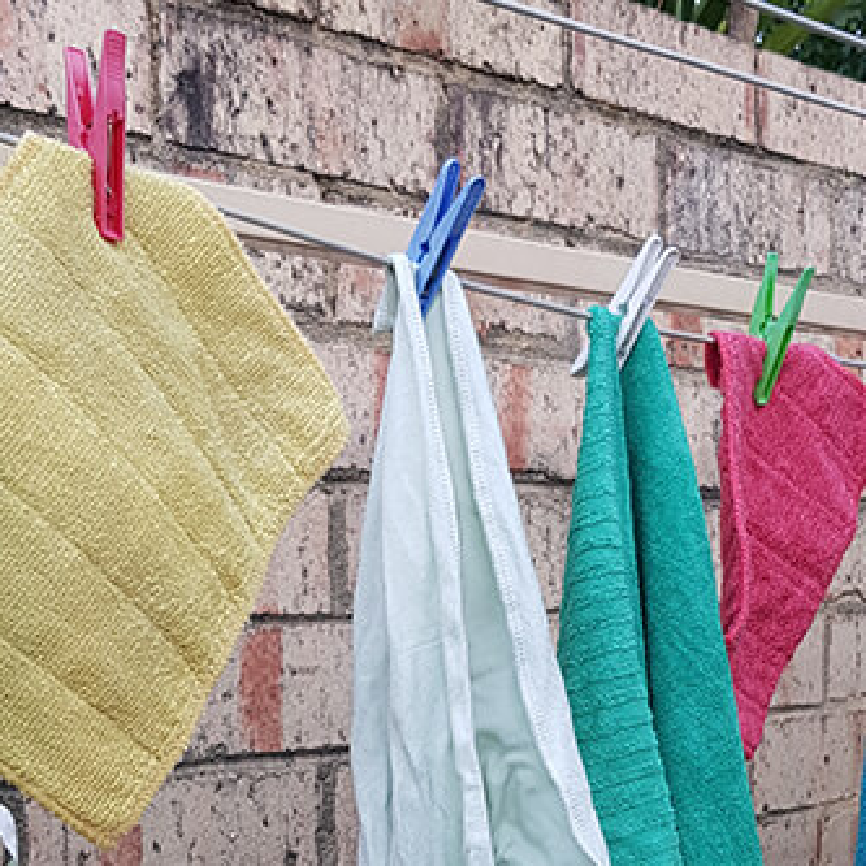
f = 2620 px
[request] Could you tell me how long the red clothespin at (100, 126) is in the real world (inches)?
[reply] 3.2 inches
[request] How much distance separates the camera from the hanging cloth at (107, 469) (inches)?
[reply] 40.0 inches
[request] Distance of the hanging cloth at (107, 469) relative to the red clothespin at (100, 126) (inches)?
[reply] 5.2 inches
